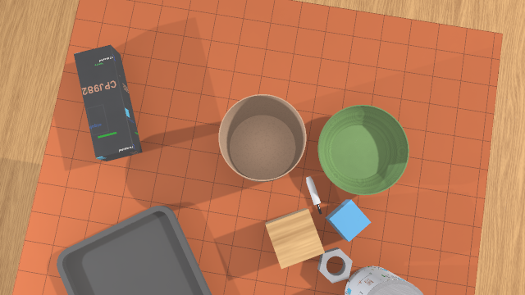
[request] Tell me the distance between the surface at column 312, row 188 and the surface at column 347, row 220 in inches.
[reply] 2.5
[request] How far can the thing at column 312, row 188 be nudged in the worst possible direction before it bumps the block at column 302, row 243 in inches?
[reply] 0.5
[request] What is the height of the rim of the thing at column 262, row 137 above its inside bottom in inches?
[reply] 3.8
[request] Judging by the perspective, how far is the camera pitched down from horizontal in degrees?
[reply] 83
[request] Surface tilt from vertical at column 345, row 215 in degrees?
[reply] 90
